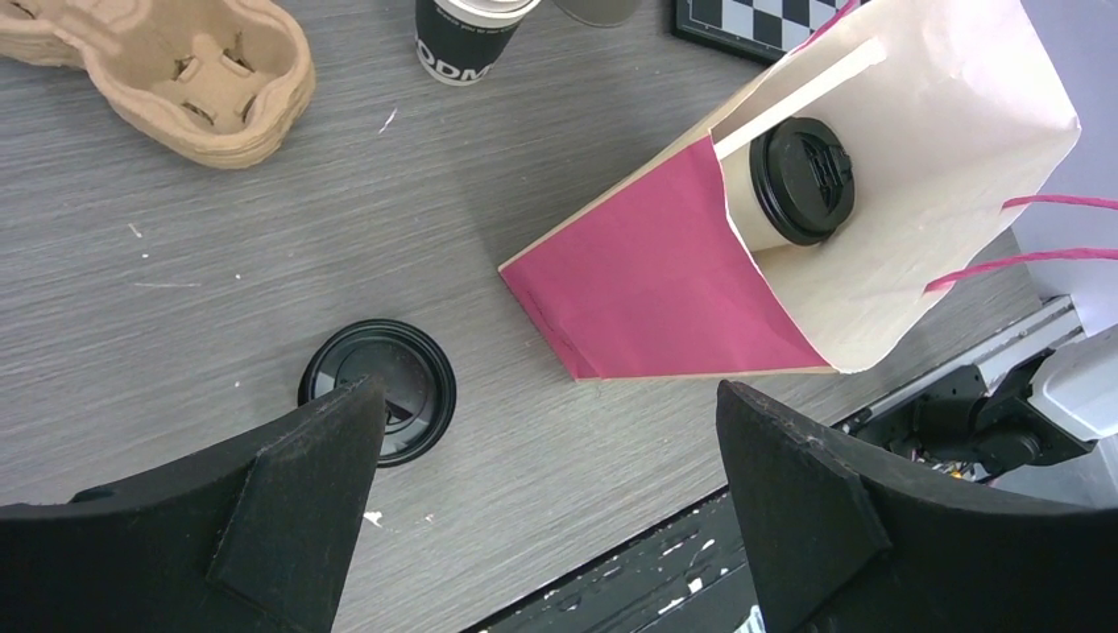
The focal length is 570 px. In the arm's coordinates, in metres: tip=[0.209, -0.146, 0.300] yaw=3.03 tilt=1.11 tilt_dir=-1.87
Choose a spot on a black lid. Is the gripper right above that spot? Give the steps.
Black lid: at (382, 348)
Where the gripper would land: (424, 419)
Offset right in the picture ≈ -0.029 m
Offset up in the picture ≈ 0.044 m
Picture right, in the arm's axes = (cos(yaw), sin(yaw)) = (cos(3.03), sin(3.03)) = (-0.994, 0.111)
Picture up, in the arm's axes = (-sin(yaw), cos(yaw)) = (-0.111, -0.994)
Move = offset right · picture right + offset up · picture up = -0.029 · (-0.994, 0.111) + 0.044 · (-0.111, -0.994) = (0.024, -0.047) m
New position = tip + move = (0.209, -0.146) + (0.024, -0.047) = (0.233, -0.193) m
Distance to move = √(0.024² + (-0.047)²) = 0.053 m
Lined up (within 0.02 m)? 0.053 ≥ 0.02, so no
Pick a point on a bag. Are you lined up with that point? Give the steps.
Bag: at (642, 286)
Where the gripper would land: (424, 419)
Offset right in the picture ≈ 0.089 m
Offset up in the picture ≈ 0.063 m
Picture right, in the arm's axes = (cos(yaw), sin(yaw)) = (cos(3.03), sin(3.03)) = (-0.994, 0.111)
Picture up, in the arm's axes = (-sin(yaw), cos(yaw)) = (-0.111, -0.994)
Move = offset right · picture right + offset up · picture up = 0.089 · (-0.994, 0.111) + 0.063 · (-0.111, -0.994) = (-0.095, -0.053) m
New position = tip + move = (0.209, -0.146) + (-0.095, -0.053) = (0.114, -0.199) m
Distance to move = √((-0.095)² + (-0.053)²) = 0.109 m
Lined up (within 0.02 m)? 0.109 ≥ 0.02, so no
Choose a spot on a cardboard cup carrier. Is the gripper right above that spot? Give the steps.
Cardboard cup carrier: at (199, 69)
Where the gripper would land: (424, 419)
Offset right in the picture ≈ -0.155 m
Offset up in the picture ≈ 0.222 m
Picture right, in the arm's axes = (cos(yaw), sin(yaw)) = (cos(3.03), sin(3.03)) = (-0.994, 0.111)
Picture up, in the arm's axes = (-sin(yaw), cos(yaw)) = (-0.111, -0.994)
Move = offset right · picture right + offset up · picture up = -0.155 · (-0.994, 0.111) + 0.222 · (-0.111, -0.994) = (0.129, -0.238) m
New position = tip + move = (0.209, -0.146) + (0.129, -0.238) = (0.338, -0.384) m
Distance to move = √(0.129² + (-0.238)²) = 0.271 m
Lined up (within 0.02 m)? 0.271 ≥ 0.02, so no
